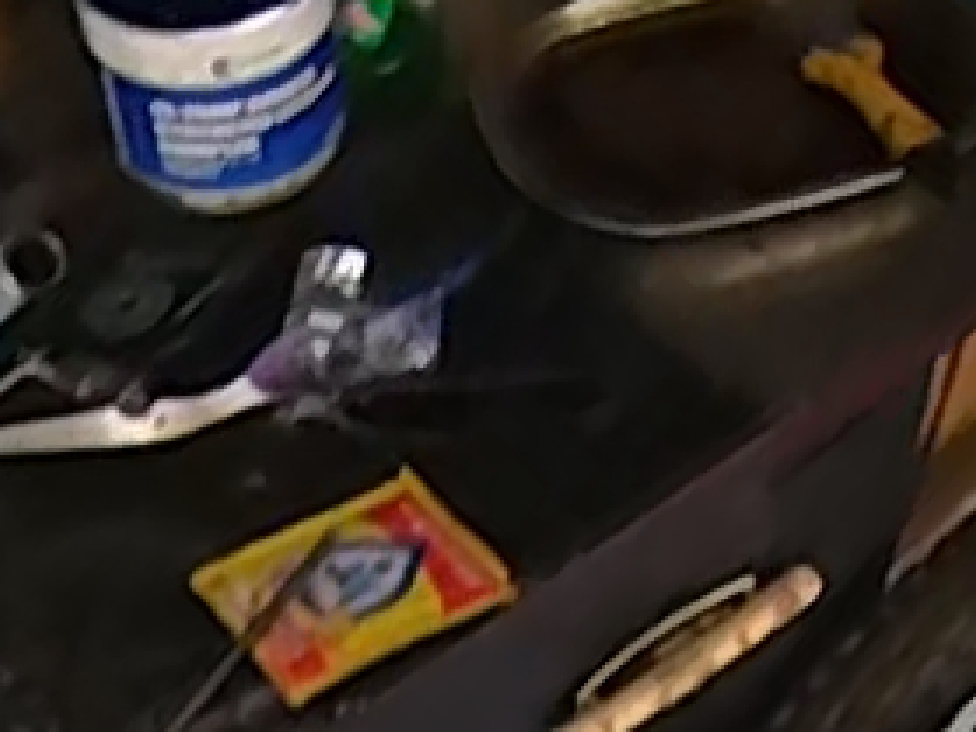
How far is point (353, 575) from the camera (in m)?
0.699
